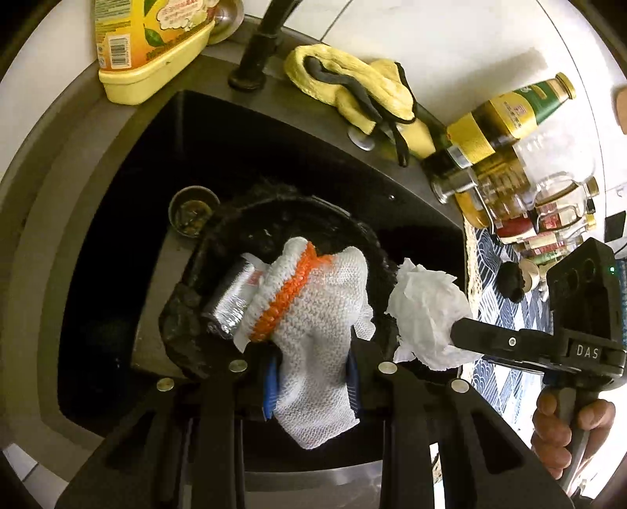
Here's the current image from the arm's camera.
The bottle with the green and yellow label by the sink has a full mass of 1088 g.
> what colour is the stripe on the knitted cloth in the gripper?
The stripe is orange.
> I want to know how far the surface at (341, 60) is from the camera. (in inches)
about 7.8 inches
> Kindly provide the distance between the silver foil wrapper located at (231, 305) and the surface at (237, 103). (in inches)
about 8.3 inches
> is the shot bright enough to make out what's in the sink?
Yes, the scene is well lit and the items in the sink are clear.
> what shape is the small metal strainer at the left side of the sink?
round, like a shallow cup
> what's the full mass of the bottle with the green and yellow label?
Its full mass is 1088 g.
